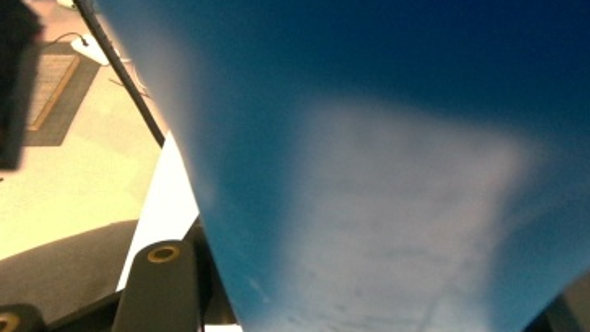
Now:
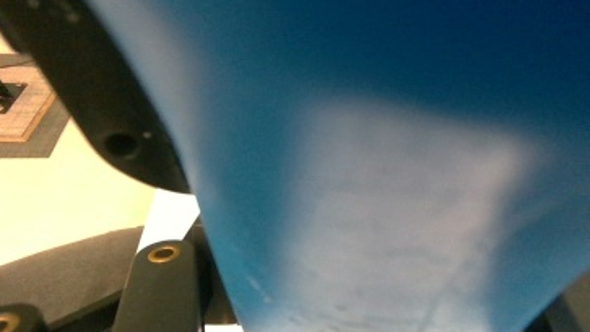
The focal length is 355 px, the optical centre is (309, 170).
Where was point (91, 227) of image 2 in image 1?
[103, 214]
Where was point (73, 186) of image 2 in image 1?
[85, 174]
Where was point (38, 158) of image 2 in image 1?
[50, 146]
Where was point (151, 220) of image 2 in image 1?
[146, 215]
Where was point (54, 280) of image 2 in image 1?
[52, 276]
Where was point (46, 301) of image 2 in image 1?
[44, 298]
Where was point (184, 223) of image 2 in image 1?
[180, 218]
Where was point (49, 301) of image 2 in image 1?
[47, 298]
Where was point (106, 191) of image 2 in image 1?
[117, 178]
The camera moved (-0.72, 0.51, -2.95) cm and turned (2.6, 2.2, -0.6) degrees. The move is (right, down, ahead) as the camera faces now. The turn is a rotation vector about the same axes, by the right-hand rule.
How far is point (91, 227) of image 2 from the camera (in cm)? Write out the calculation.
Match in image 1: (103, 214)
Lens distortion: small
Without the rotation = (103, 214) rotated by (-2.6, -2.2, 0.6) degrees = (82, 229)
Shift in x = 82 − 91 = -9 px, too small to triangulate
Depth ≈ 109.6 cm
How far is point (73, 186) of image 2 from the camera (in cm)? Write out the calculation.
Match in image 1: (85, 174)
Lens distortion: small
Without the rotation = (85, 174) rotated by (-2.6, -2.2, 0.6) degrees = (65, 188)
Shift in x = 65 − 73 = -8 px, too small to triangulate
Depth ≈ 119.1 cm
